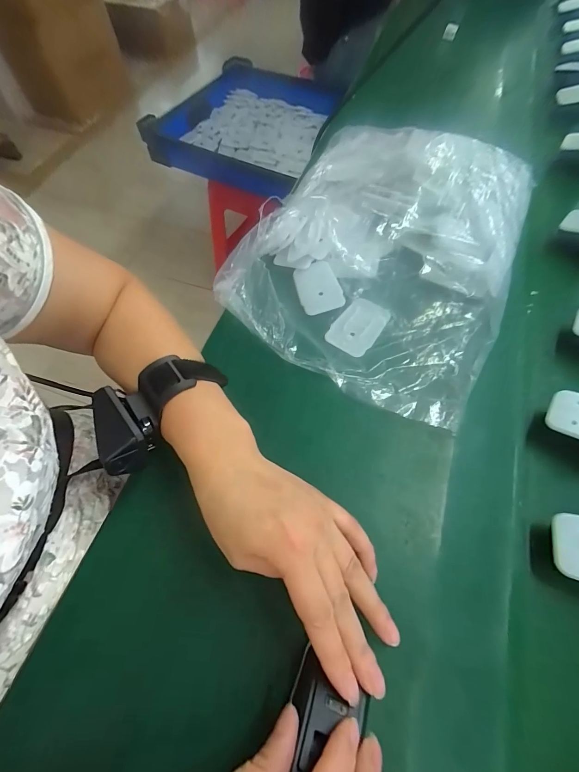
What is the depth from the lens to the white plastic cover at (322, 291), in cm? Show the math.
Opposite edges: (311, 262), (328, 311)
Actual span across the line of sight ≈ 5.5 cm
Apparent span = √((328 - 311)² + (311 - 262)²) = 52 px
Focal length ≈ 340 px
Distance = focal length × actual span / apparent span = 340 × 5.5 / 52 = 36.0 cm
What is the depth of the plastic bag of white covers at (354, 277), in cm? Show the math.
Opposite edges: (469, 137), (356, 398)
Actual span across the line of sight ≈ 28.8 cm
Apparent span = √((469 - 356)² + (398 - 137)²) = 284 px
Distance = focal length × actual span / apparent span = 340 × 28.8 / 284 = 34.5 cm
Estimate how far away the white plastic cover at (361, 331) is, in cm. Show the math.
Opposite edges: (372, 302), (341, 350)
Actual span across the line of sight ≈ 5.9 cm
Apparent span = √((372 - 341)² + (350 - 302)²) = 57 px
Distance = focal length × actual span / apparent span = 340 × 5.9 / 57 = 35.2 cm
